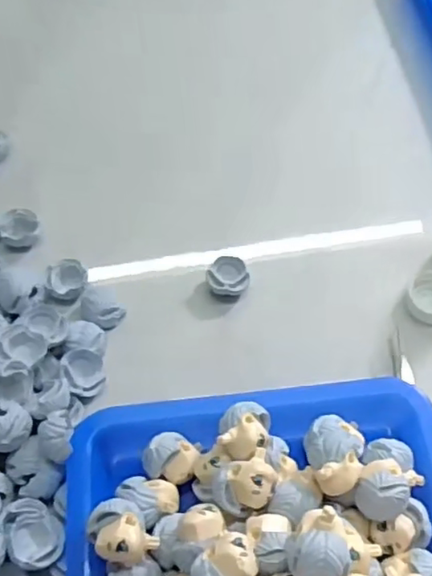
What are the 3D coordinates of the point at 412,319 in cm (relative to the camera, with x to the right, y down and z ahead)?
(11.1, 1.8, 34.1)

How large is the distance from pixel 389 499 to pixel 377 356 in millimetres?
105

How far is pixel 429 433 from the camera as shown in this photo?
280 millimetres

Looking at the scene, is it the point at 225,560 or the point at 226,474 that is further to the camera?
the point at 226,474

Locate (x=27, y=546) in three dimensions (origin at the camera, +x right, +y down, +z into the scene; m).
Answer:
(-0.081, 0.111, 0.260)

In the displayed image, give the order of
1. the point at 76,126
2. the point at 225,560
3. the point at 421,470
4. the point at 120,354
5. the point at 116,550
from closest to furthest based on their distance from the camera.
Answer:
the point at 225,560 < the point at 116,550 < the point at 421,470 < the point at 120,354 < the point at 76,126

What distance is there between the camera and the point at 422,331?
1.107 feet

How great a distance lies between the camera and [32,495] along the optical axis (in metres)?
0.279

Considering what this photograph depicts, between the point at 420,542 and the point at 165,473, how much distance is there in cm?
12.0

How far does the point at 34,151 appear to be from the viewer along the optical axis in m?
0.433

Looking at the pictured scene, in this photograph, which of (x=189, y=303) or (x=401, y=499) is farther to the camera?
(x=189, y=303)

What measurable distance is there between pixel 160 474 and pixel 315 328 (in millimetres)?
124

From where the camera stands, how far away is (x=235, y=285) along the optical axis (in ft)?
1.143

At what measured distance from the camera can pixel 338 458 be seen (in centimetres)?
24.9

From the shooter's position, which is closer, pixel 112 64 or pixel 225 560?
pixel 225 560

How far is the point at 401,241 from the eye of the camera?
0.375 meters

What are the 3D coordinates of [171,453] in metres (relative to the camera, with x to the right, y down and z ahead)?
(-0.020, 0.076, 0.278)

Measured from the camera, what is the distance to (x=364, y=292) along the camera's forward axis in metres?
0.359

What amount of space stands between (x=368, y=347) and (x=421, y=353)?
2.9 centimetres

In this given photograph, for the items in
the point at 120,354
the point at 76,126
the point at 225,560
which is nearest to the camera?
the point at 225,560

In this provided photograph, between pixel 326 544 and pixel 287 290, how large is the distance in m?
0.171

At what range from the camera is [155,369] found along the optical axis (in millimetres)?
329
